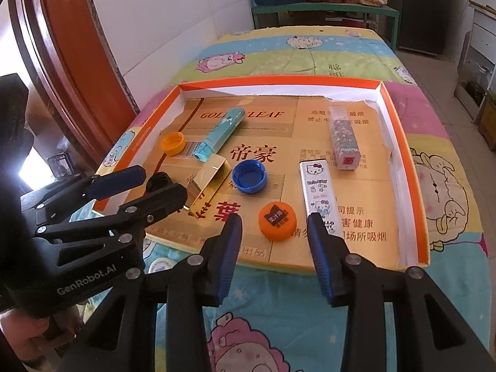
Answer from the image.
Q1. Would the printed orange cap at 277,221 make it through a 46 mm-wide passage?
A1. Yes

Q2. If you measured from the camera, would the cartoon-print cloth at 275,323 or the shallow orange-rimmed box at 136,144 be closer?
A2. cartoon-print cloth

